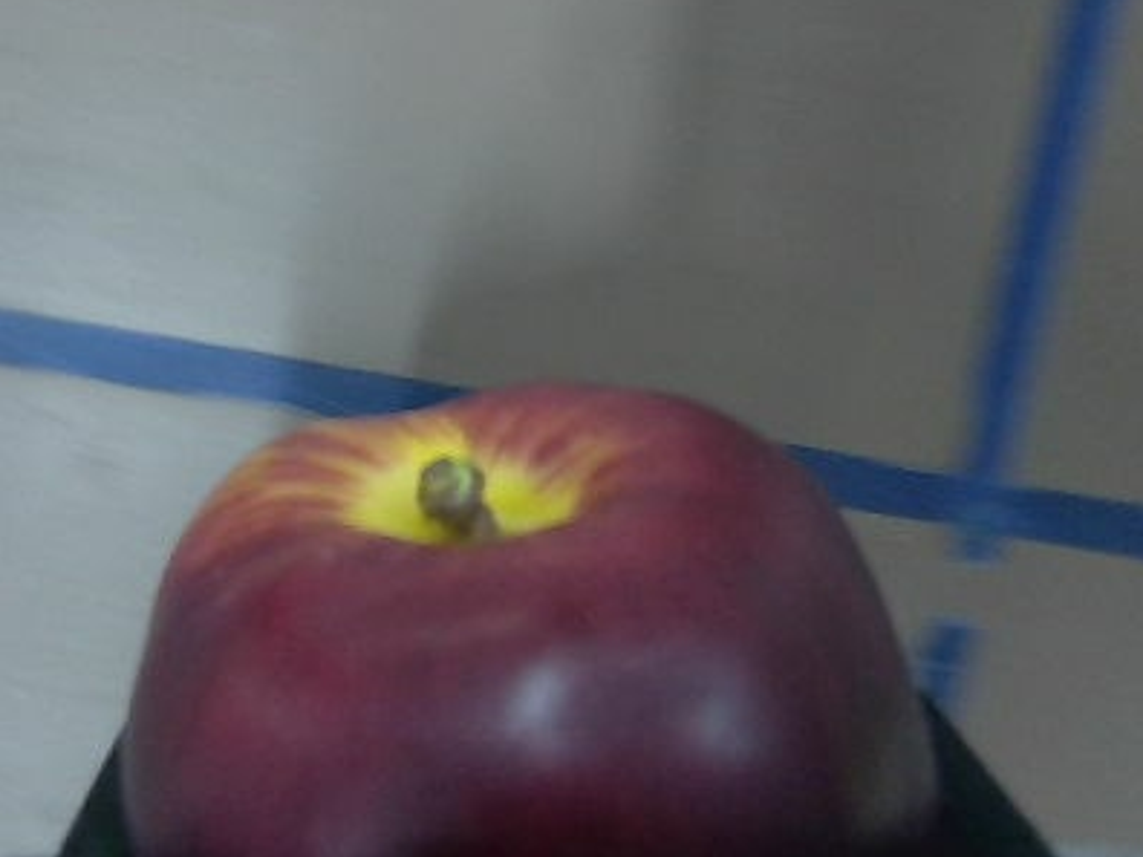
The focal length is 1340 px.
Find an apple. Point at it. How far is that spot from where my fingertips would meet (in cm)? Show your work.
Where the fingertips would meet: pixel (524, 745), depth ~ 16.0 cm
Apple: pixel (523, 656), depth ~ 13.6 cm
Forward = object depth - fingertip depth = 13.6 - 16.0 = -2.4 cm
Right of the fingertips ~ -0.2 cm
Down from the fingertips ~ -1.8 cm
Total distance = sqrt(forward**2 + right**2 + down**2) = sqrt((-2.4)**2 + (-0.2)**2 + (-1.8)**2) = 3.0 cm
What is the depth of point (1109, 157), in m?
0.242
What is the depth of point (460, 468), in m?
0.165
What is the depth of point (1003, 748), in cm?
24.9
